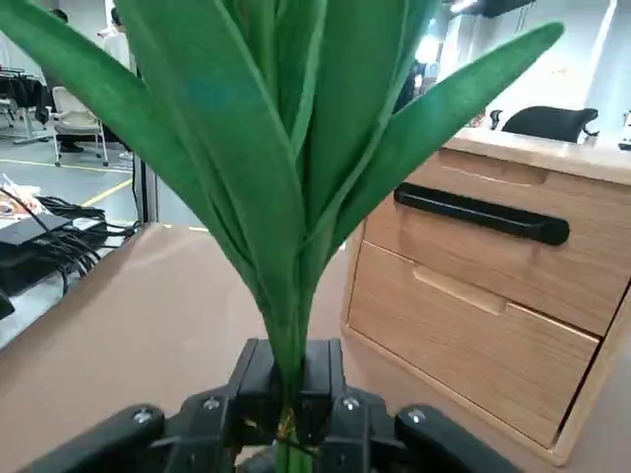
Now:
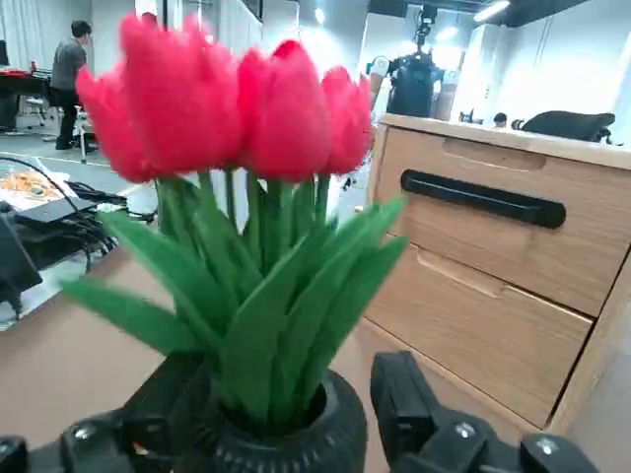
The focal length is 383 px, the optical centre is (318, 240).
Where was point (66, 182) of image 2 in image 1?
[37, 197]
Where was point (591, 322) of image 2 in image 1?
[597, 341]
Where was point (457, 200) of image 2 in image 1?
[456, 216]
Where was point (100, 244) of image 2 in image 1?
[77, 264]
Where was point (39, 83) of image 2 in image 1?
[6, 82]
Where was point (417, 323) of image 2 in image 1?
[415, 339]
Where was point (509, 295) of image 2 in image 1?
[511, 312]
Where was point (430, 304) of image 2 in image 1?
[428, 320]
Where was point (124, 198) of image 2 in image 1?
[102, 210]
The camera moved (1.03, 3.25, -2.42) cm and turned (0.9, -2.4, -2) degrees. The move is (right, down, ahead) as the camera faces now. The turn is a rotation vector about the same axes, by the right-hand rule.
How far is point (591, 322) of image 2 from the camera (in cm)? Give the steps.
Match in image 1: (597, 341)
Lens distortion: small
With the camera's turn undone = (597, 341) rotated by (-0.9, 2.4, 2) degrees = (620, 361)
Shift in y = 361 - 322 = 39 px
Pixels from centre = 361 - 240 = 121 px
Depth = (focal length * move down - pixels from centre * move ahead) / shift = (383 * 3.25 - 121 * (-2.42)) / 39 = (1244.75 - (-292.82)) / 39 = 1537.57 / 39 = 39.4 cm
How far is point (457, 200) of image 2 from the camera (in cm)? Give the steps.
Match in image 1: (456, 216)
Lens distortion: small
With the camera's turn undone = (456, 216) rotated by (-0.9, 2.4, 2) degrees = (475, 227)
Shift in y = 227 - 200 = 27 px
Pixels from centre = 227 - 240 = -13 px
Depth = (focal length * move down - pixels from centre * move ahead) / shift = (383 * 3.25 - (-13) * (-2.42)) / 27 = (1244.75 - 31.46) / 27 = 1213.29 / 27 = 44.9 cm
